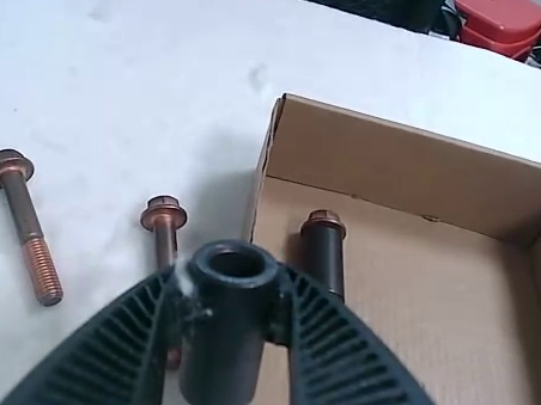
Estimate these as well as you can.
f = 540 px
Input: camera to the black sleeve at (226, 326) distance pls
Report lengths in cm.
Output: 12.1
Input: Tell me: the spot at pixel (328, 264) or the spot at pixel (311, 11), which is nearer the camera?
Output: spot at pixel (328, 264)
Input: Would the spot at pixel (518, 293) be farther from the viewpoint than the spot at pixel (194, 380)? Return a boolean.
Output: true
Input: Distance of the box at (427, 182) from the lens? Report lengths in cm.
Output: 33.2
Input: which one closer to camera, the spot at pixel (295, 244) or the spot at pixel (381, 404)?
Output: spot at pixel (381, 404)
